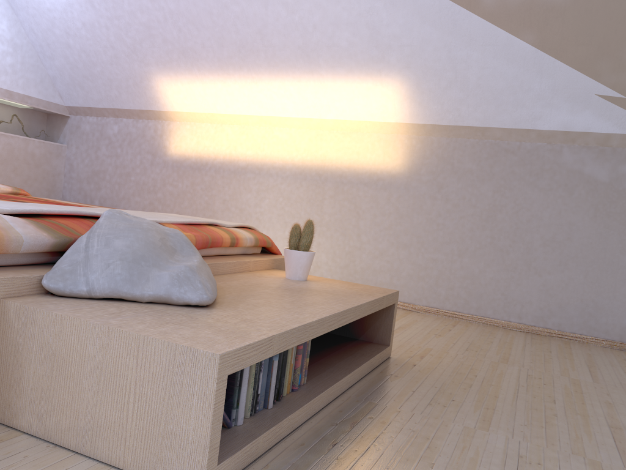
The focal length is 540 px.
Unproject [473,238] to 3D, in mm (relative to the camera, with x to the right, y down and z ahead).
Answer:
(1093, 27, 3692)

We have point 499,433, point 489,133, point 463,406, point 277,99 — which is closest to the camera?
point 499,433

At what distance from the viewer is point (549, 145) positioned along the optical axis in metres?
3.51

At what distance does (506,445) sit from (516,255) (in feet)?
7.17

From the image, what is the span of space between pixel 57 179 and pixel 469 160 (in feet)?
12.3

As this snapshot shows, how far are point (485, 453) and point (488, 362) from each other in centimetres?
113

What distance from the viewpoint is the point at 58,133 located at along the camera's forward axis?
17.0 feet

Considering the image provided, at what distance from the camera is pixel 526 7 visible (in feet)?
9.87

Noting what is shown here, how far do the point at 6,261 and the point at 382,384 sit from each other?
1.33 metres

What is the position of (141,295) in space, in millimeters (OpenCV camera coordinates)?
(-468, 164, 1481)

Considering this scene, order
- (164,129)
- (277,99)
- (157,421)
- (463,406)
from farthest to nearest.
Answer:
(164,129), (277,99), (463,406), (157,421)

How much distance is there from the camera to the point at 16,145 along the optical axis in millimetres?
4663

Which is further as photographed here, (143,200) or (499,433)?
(143,200)

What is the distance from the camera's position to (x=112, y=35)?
4.27 m

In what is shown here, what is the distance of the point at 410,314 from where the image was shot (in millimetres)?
3673

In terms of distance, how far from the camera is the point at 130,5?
4004mm

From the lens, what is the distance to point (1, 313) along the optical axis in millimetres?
1341

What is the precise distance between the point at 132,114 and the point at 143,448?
13.6 ft

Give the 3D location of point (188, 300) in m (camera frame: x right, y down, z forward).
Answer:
(-0.35, 0.18, 1.50)

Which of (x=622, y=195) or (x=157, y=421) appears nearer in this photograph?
(x=157, y=421)

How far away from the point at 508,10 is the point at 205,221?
2.08 m

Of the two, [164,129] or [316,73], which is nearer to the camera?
[316,73]

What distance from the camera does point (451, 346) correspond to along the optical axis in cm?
285
